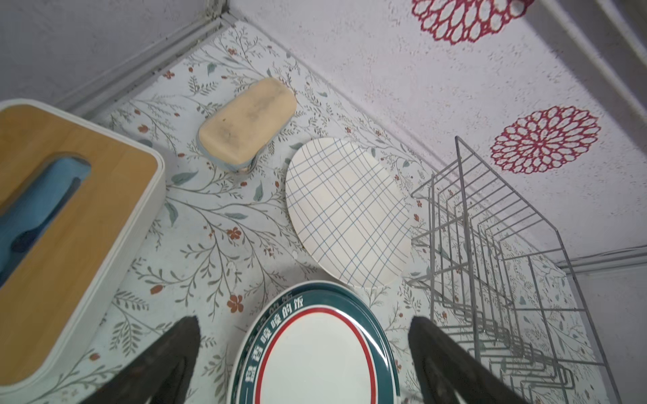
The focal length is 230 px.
So how far away from us is the cream grid-lined plate at pixel column 346, row 209 in this picture?

37.6 centimeters.

What's the z-distance of point column 58, row 366 from the camera?

15.5 centimeters.

Guess how far point column 411, row 294 is from the lens.

37.3 centimeters.

What is the distance between the camera and point column 401, row 32?

43.9 centimeters.

Which one is closer up, point column 570, row 47 or point column 168, row 142?

Point column 168, row 142.

